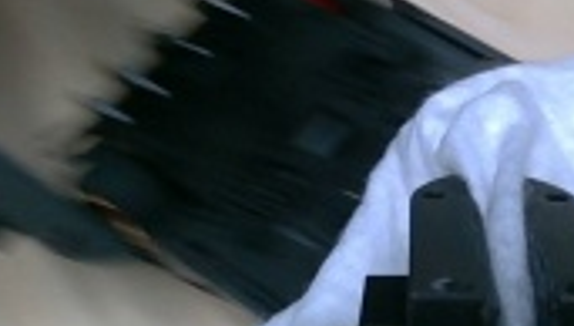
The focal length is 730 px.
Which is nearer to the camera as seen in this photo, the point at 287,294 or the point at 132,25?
the point at 287,294

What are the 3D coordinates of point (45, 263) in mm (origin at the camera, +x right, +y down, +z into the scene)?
(-49, 21, 162)

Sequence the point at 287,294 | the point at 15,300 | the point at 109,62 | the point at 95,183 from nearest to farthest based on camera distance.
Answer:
the point at 287,294 → the point at 95,183 → the point at 15,300 → the point at 109,62

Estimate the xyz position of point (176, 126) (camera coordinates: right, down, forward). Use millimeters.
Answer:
(-19, -6, 135)

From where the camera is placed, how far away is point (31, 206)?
0.425 feet

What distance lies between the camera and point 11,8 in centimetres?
21.1

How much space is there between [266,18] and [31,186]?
0.169 feet

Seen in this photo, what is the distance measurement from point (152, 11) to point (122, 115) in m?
0.07

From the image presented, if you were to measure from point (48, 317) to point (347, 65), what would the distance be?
78mm

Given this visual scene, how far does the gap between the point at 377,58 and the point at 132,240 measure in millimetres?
55

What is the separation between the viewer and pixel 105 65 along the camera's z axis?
0.20 m

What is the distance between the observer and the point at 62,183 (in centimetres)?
17.4

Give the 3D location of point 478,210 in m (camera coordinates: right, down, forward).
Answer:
(0.023, 0.006, 0.085)

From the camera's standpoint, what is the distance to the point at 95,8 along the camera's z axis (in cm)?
20.8

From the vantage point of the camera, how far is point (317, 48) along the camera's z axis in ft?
0.46

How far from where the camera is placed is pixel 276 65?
139 millimetres

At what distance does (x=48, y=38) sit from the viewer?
0.20 meters

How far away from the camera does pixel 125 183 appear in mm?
130

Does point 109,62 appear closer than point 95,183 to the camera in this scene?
No

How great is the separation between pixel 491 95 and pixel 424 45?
46mm

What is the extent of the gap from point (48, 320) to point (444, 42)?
96 mm

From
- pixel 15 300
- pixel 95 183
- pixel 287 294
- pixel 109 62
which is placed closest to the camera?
pixel 287 294
